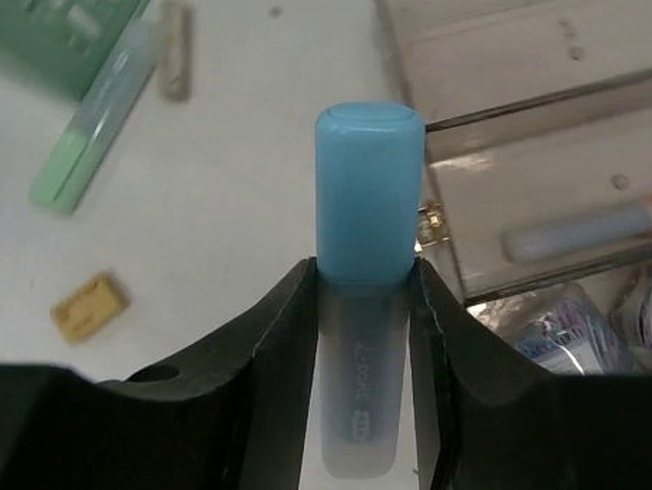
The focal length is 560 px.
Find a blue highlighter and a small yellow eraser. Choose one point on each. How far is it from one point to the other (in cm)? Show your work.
Blue highlighter: at (368, 140), depth ≈ 12.2 cm
Small yellow eraser: at (98, 302), depth ≈ 28.7 cm
Offset in the image plane ≈ 16.0 cm
Depth offset = 28.7 − 12.2 = 16.5 cm
Total distance = √(offset in the image plane² + depth offset²) = √(16.0² + 16.5²) = 23.0 cm
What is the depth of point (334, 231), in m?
0.131
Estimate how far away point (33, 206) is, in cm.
30.7
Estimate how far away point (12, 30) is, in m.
0.245
